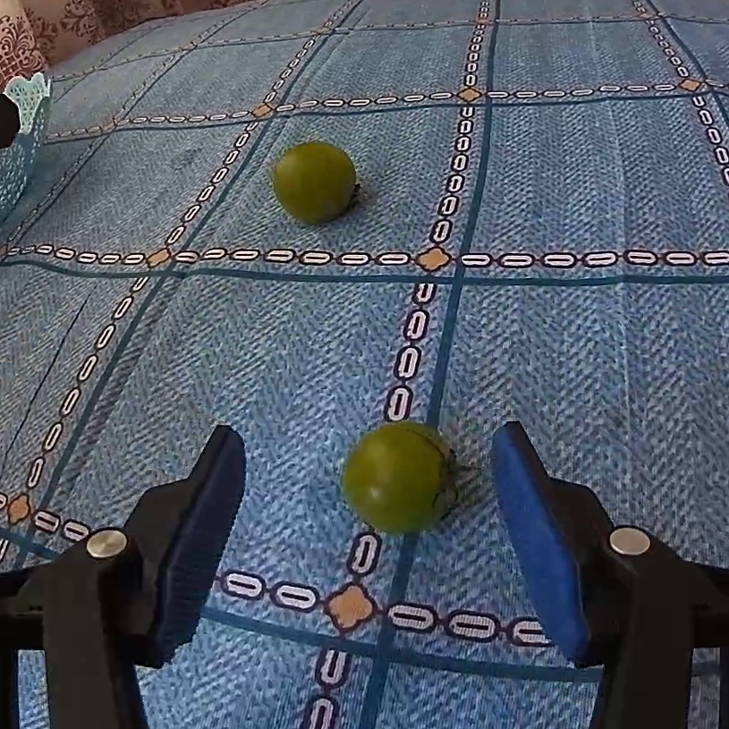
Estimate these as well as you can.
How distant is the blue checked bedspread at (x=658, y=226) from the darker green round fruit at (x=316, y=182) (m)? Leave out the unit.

0.141

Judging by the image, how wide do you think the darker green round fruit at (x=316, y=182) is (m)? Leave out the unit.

0.035

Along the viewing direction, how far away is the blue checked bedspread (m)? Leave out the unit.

0.198

